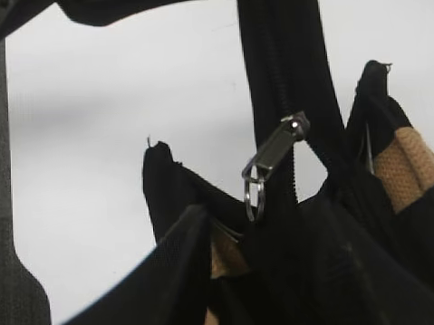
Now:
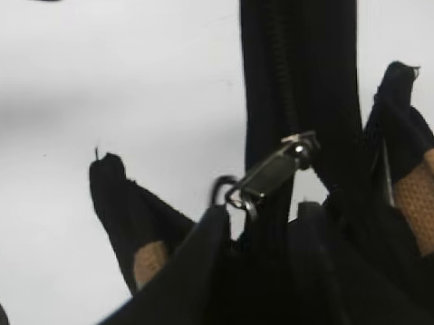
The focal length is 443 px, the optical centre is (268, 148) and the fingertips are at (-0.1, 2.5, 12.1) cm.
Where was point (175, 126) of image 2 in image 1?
[191, 123]
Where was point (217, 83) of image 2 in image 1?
[224, 84]
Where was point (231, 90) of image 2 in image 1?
[235, 89]
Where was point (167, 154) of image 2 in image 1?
[185, 148]
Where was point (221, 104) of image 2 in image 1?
[229, 102]
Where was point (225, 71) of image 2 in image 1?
[230, 74]
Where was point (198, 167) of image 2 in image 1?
[213, 159]
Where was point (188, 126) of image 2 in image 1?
[202, 122]
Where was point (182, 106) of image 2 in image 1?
[196, 105]
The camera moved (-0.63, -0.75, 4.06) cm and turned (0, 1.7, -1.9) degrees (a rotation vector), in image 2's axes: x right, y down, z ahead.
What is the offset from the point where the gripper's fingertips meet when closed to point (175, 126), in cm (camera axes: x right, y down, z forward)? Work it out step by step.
In image 1: (191, 123)
Lens distortion: small
Without the rotation = (191, 123) rotated by (0, -1.7, 1.9) degrees = (178, 120)
Shift in y = 120 - 126 = -6 px, too small to triangulate
Depth by eye: about 35.4 cm
Right of the camera = (x - centre x) * depth / focal length = (175 - 268) * 35.4 / 443 = -7.4 cm
Down from the camera = (y - centre y) * depth / focal length = (126 - 148) * 35.4 / 443 = -1.8 cm
Offset = (right, down, depth) - fingertips = (-7.4, -1.8, 35.4) - (-0.1, 2.5, 12.1) = (-7.3, -4.3, 23.3) cm
Would closing now pinch that exact spot? no
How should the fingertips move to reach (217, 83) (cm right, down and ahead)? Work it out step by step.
In image 1: (224, 84)
Lens distortion: small
Without the rotation = (224, 84) rotated by (0, -1.7, 1.9) degrees = (213, 82)
Shift in x = 213 - 217 = -4 px, too small to triangulate
Depth by eye: about 36.3 cm
Right of the camera = (x - centre x) * depth / focal length = (217 - 268) * 36.3 / 443 = -4.2 cm
Down from the camera = (y - centre y) * depth / focal length = (83 - 148) * 36.3 / 443 = -5.3 cm
Offset = (right, down, depth) - fingertips = (-4.2, -5.3, 36.3) - (-0.1, 2.5, 12.1) = (-4.1, -7.8, 24.2) cm
Would closing now pinch that exact spot? no
